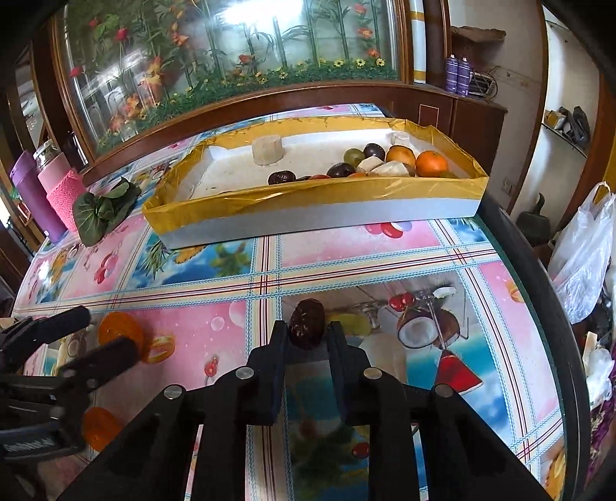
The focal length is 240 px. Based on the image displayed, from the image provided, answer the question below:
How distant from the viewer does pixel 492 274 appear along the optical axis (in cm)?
13.5

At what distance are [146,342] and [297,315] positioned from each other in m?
0.11

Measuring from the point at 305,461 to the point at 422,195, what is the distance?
18.4cm

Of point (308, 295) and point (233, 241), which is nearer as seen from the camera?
point (308, 295)

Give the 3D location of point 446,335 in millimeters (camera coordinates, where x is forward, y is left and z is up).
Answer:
(117, -83, -41)

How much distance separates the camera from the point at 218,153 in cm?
28.8

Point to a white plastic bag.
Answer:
[581, 251]

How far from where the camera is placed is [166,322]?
0.476 ft

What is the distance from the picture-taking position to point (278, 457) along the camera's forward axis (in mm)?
88

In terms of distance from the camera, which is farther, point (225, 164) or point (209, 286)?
point (225, 164)

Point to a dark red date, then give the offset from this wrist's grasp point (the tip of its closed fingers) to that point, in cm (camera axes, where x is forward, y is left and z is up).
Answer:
(307, 323), offset (-1.2, 0.0, 0.8)

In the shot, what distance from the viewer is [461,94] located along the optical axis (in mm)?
734

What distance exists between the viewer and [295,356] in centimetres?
12.3

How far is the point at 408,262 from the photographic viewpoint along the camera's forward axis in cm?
15.3

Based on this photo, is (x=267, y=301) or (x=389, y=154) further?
(x=389, y=154)

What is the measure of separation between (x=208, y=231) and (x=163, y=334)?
86mm

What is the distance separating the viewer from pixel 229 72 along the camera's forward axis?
80.7 cm

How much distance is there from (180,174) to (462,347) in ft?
0.97

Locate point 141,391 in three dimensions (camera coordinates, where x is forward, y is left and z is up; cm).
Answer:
(11.2, 10.7, -8.3)
